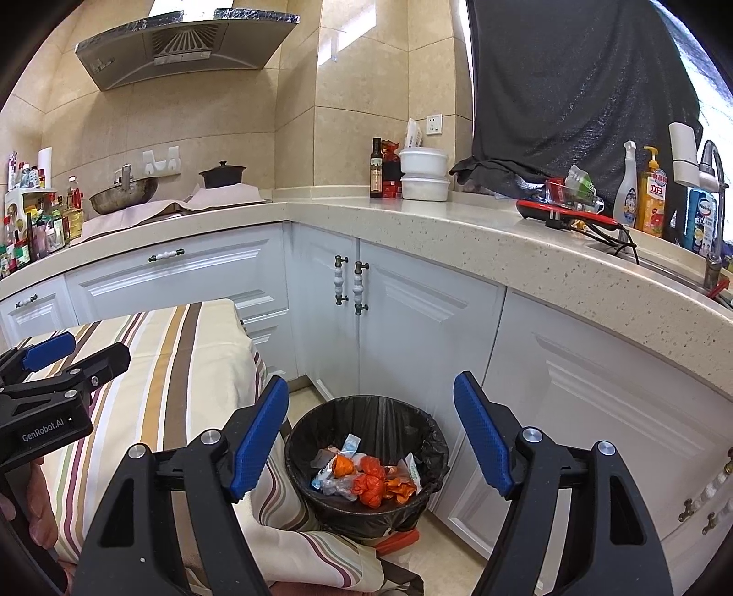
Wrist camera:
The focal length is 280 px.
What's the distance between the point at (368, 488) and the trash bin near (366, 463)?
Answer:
48 mm
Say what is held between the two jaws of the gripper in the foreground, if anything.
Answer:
The gripper in the foreground is holding nothing, as its jaws are open and empty.
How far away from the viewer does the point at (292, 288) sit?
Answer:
967 mm
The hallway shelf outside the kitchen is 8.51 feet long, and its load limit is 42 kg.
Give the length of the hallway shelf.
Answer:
The hallway shelf is 8.51 feet long.
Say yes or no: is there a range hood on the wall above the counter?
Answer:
Yes, there is a range hood on the wall above the counter.
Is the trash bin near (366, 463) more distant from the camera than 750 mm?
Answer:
no
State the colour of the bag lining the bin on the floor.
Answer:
The bag lining the bin is black.
